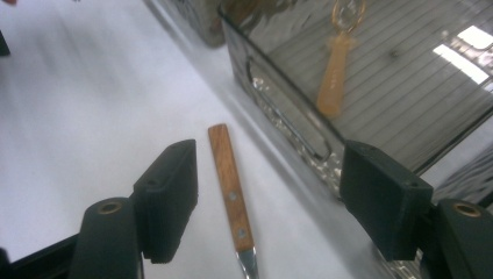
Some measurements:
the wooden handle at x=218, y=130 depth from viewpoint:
21 centimetres
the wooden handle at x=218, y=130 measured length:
10 centimetres
